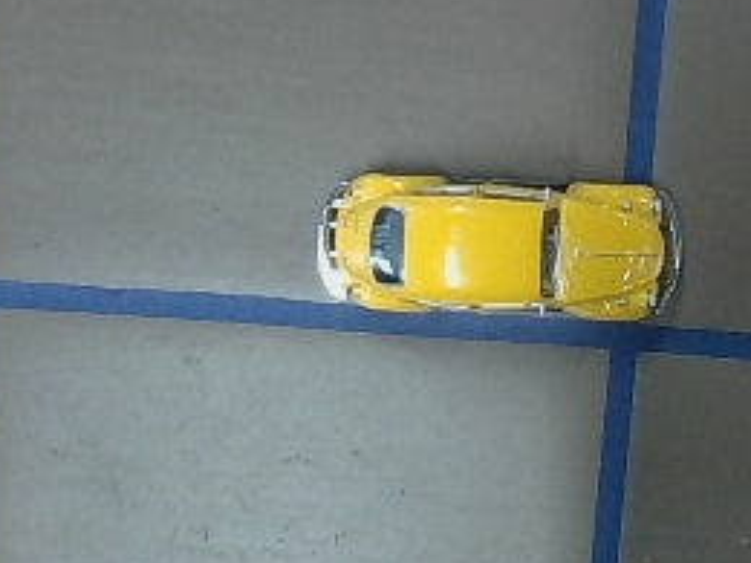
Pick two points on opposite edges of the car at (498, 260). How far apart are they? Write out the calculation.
Real size ≈ 4.5 cm
Endpoints: (497, 312), (502, 182)
Apparent size = √((502 - 497)² + (312 - 182)²) = 130 px
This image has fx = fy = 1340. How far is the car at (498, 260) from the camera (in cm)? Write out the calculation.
Distance = focal length × real size / apparent size = 1340 × 4.5 / 130 = 46.4 cm
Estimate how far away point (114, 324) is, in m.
0.490
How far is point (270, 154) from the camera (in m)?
0.479
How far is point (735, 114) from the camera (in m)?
0.477
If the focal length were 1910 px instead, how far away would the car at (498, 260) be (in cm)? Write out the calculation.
Distance = focal length × real size / apparent size = 1910 × 4.5 / 130 = 66.1 cm
